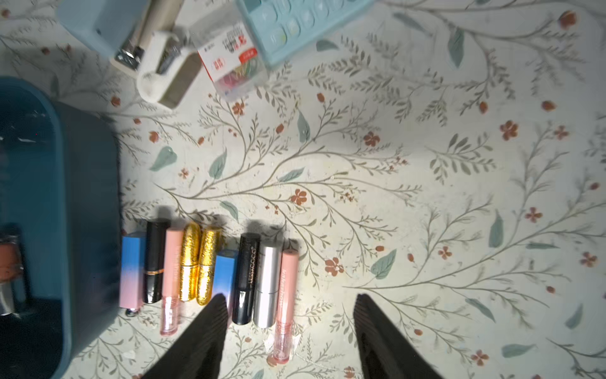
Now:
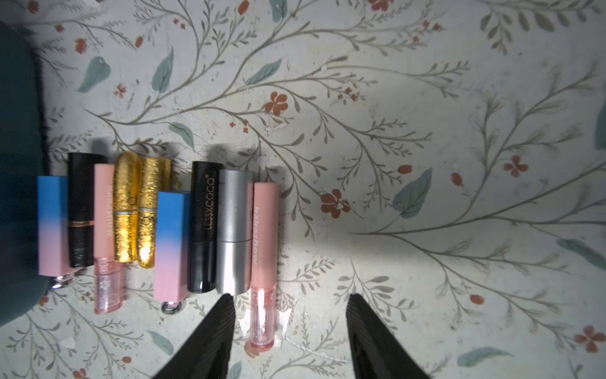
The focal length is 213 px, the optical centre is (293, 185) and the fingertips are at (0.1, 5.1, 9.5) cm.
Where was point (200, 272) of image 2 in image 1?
[242, 310]
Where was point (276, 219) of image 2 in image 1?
[295, 275]
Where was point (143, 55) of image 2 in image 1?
[203, 150]
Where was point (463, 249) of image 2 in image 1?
[411, 301]
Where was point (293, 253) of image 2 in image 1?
[304, 297]
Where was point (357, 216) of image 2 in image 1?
[348, 275]
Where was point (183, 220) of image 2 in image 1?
[233, 275]
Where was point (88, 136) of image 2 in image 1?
[156, 203]
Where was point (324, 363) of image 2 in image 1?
[321, 371]
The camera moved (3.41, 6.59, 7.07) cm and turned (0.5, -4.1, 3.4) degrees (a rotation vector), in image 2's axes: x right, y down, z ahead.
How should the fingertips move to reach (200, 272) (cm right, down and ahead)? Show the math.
Match in image 1: (242, 310)
Lens distortion: small
With the camera's turn undone = (242, 310) rotated by (-0.5, 4.1, -3.4) degrees = (265, 313)
Shift in x = 265 - 200 = 65 px
Pixels from centre = 265 - 293 = -28 px
Depth = (focal length * move right - pixels from centre * move ahead) / shift = (213 * 3.41 - (-28) * 7.07) / 65 = (726.33 - (-197.96)) / 65 = 924.29 / 65 = 14.2 cm
Right of the camera ≈ -6.2 cm
Down from the camera ≈ 5.4 cm
From the fingertips = (right, down, depth) - fingertips = (-6.2, 5.4, 14.2) - (0.1, 5.1, 9.5) = (-6.3, 0.3, 4.7) cm
Would the fingertips close on that exact spot? no
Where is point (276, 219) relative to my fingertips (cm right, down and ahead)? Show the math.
Match in image 1: (295, 275)
Lens distortion: small, but non-square pixels can throw off triangulation
Estimated depth ≈ 14.1 cm
Right of the camera ≈ -1.1 cm
Down from the camera ≈ 2.1 cm
From the fingertips = (right, down, depth) - fingertips = (-1.1, 2.1, 14.1) - (0.1, 5.1, 9.5) = (-1.2, -3.0, 4.6) cm
Would the fingertips close on that exact spot? no
